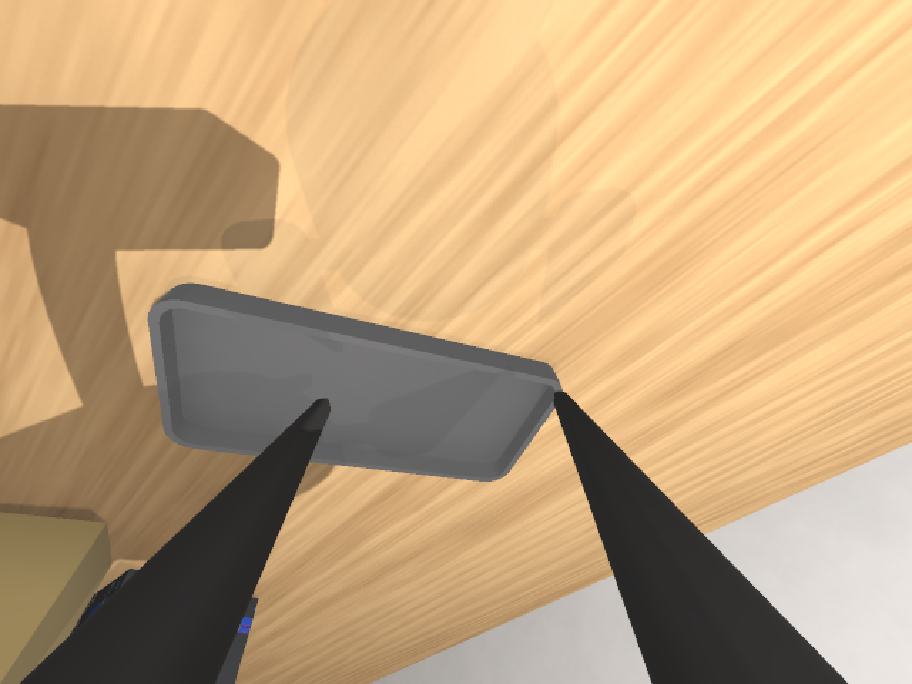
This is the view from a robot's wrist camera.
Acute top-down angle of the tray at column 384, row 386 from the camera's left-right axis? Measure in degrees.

20°

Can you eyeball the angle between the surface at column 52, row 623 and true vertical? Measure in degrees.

0°

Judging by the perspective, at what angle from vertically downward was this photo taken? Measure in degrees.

37°

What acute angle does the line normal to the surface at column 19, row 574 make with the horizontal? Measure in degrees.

0°

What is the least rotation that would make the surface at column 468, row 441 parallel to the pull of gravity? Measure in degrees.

90°

